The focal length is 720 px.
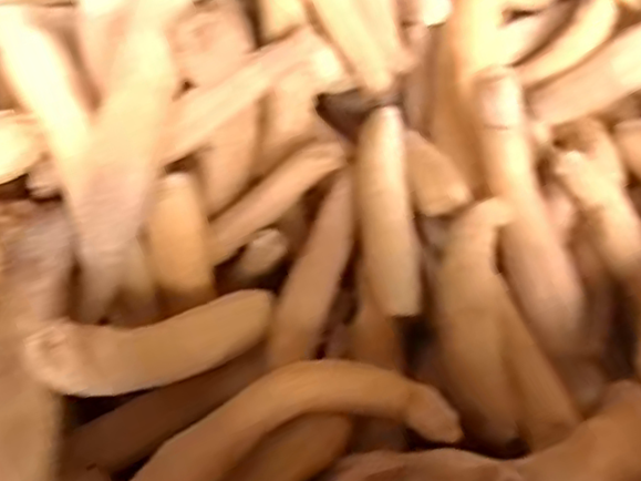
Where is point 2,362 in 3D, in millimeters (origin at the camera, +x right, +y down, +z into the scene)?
(-324, 125, 715)

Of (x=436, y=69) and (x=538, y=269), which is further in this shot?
(x=436, y=69)

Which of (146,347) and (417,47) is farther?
(417,47)

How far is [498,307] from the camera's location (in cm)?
84.0

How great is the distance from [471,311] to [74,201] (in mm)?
451

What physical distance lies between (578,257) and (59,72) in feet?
2.278

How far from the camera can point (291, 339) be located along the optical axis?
85.7 cm

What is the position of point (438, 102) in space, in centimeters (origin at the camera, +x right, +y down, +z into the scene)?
(17.2, -20.1, 105.6)

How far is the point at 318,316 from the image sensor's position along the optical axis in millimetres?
873

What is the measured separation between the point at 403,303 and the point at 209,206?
0.966ft

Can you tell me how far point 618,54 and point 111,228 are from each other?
0.753 m

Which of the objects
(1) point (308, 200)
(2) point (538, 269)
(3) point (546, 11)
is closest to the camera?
(2) point (538, 269)

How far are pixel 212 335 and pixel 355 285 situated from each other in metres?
0.205

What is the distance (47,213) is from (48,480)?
0.281 m

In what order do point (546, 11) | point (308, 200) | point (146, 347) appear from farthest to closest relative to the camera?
point (546, 11), point (308, 200), point (146, 347)

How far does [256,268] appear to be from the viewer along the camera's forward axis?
945mm

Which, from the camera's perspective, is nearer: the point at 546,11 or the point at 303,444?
the point at 303,444

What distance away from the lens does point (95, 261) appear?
72.4 centimetres

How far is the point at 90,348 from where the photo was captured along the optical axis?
0.666m

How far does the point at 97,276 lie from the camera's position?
0.741 meters

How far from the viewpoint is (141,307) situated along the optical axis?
872 mm

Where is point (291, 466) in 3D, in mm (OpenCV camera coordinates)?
(-30, 234, 743)

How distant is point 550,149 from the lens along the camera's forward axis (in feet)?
3.506
